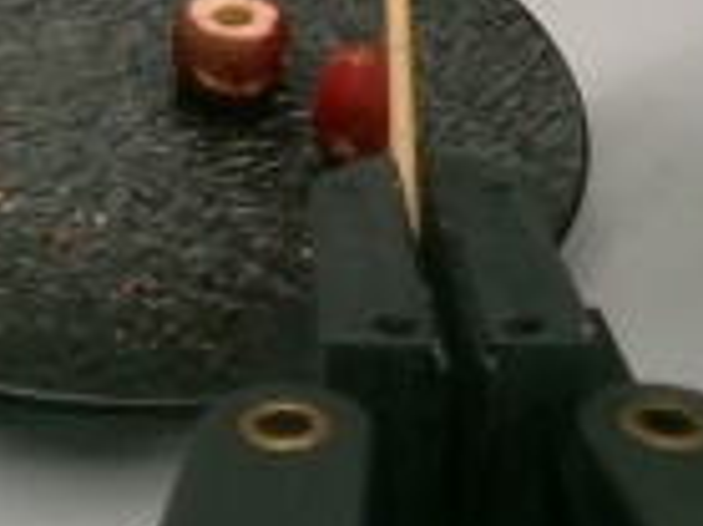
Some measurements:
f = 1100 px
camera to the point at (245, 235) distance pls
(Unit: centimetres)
Somewhere near 24.1 centimetres.
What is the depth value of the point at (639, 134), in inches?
The depth is 12.1 inches.
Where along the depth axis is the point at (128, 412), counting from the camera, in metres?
Close to 0.188 metres.
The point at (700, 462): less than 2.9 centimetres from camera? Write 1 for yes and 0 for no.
0
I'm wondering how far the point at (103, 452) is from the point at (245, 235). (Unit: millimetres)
Roughly 58 millimetres in a straight line.
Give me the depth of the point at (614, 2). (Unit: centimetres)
Its depth is about 36.0 centimetres.
